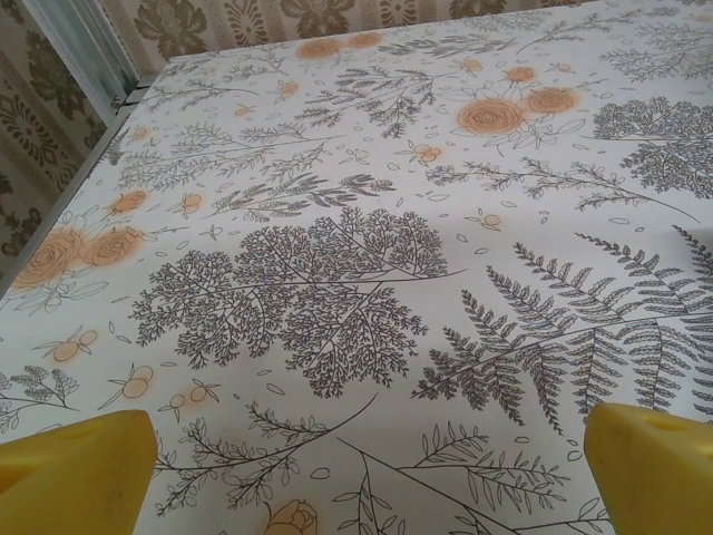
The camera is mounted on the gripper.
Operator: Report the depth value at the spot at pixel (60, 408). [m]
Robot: 0.186 metres.
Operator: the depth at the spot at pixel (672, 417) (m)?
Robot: 0.082 metres.
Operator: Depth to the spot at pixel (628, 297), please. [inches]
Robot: 7.1 inches.
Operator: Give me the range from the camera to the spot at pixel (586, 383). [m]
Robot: 0.160 metres.
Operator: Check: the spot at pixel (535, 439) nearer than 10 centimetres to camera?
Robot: No.
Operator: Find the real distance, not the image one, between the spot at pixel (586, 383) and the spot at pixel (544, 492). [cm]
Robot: 4.3 centimetres.
